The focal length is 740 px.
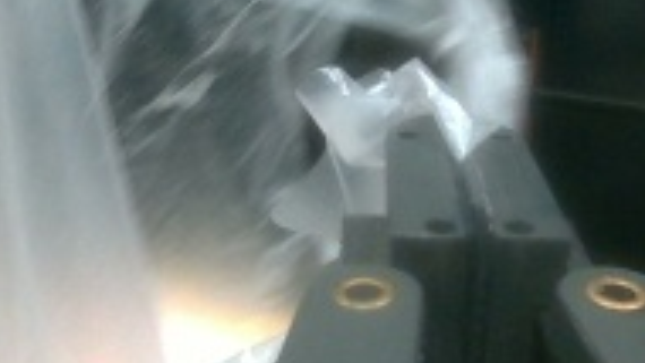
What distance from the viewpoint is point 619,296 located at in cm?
7.1

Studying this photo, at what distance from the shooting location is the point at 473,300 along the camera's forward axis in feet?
0.27

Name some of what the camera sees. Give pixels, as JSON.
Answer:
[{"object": "plastic bag", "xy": [11, 89]}]

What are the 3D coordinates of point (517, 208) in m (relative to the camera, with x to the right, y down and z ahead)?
(0.022, 0.003, 0.083)

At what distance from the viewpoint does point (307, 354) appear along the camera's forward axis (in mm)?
63

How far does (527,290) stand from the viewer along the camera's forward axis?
0.254ft

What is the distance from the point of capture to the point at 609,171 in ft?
6.11

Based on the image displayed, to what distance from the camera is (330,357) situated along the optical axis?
63 mm

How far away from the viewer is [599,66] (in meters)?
1.81

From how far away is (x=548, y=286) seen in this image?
0.253 ft

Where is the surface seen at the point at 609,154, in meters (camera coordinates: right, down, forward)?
(0.745, -0.070, 1.853)
